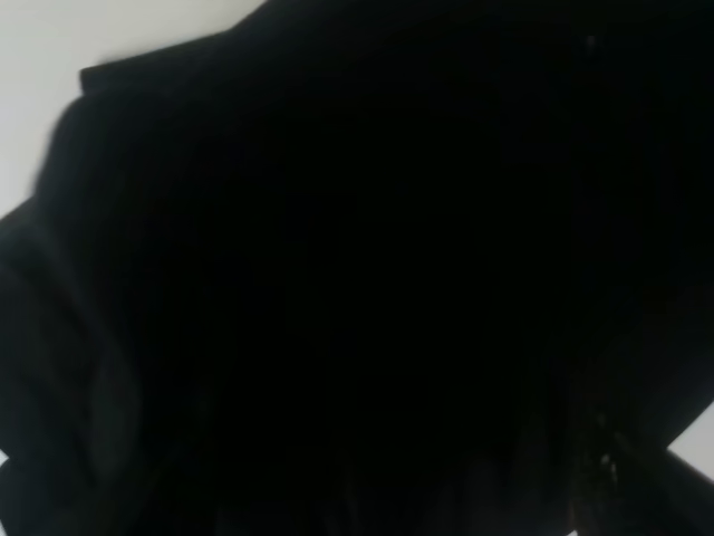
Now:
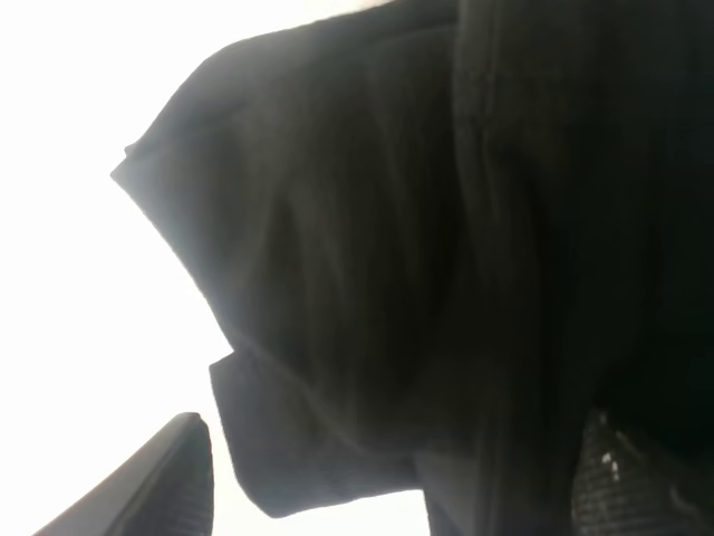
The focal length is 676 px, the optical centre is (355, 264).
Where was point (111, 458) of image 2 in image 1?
out of view
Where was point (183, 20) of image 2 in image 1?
out of view
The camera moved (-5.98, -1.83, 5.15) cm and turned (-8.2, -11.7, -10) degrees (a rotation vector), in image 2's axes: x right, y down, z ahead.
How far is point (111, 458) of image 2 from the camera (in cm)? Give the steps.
In image 1: out of view, so can't triangulate
Depth by eye ≈ 23.8 cm
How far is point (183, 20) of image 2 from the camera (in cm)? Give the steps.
In image 1: out of view, so can't triangulate
Depth by eye ≈ 16.9 cm
